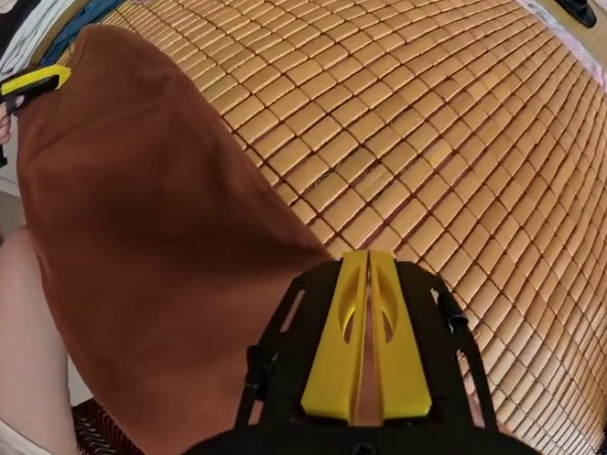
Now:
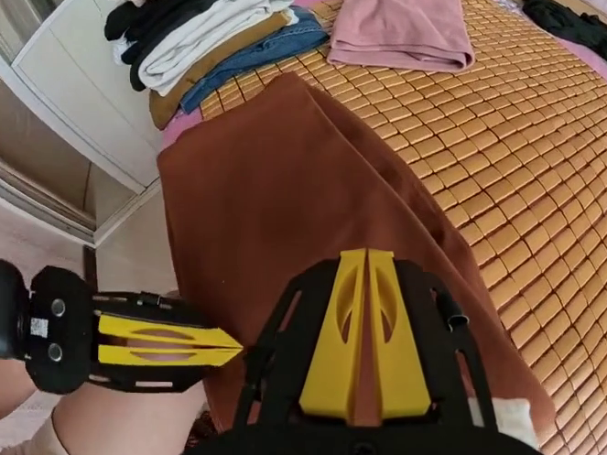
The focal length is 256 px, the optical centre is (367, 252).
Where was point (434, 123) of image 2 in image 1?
[212, 13]
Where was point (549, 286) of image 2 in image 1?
[322, 108]
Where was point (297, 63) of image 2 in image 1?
[115, 14]
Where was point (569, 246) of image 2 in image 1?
[351, 71]
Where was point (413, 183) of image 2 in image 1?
[154, 56]
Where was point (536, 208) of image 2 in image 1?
[307, 46]
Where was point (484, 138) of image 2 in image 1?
[260, 8]
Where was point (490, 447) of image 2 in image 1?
on the gripper
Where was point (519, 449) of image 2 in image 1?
on the gripper
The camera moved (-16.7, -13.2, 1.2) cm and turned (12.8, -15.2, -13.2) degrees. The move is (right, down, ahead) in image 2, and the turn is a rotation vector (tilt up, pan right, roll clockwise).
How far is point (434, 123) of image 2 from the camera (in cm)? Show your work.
Match in image 1: (212, 13)
Lens distortion: too large to triangulate
Depth by eye ≈ 33.5 cm
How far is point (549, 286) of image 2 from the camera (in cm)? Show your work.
Match in image 1: (322, 108)
Lens distortion: too large to triangulate
Depth by eye ≈ 25.9 cm
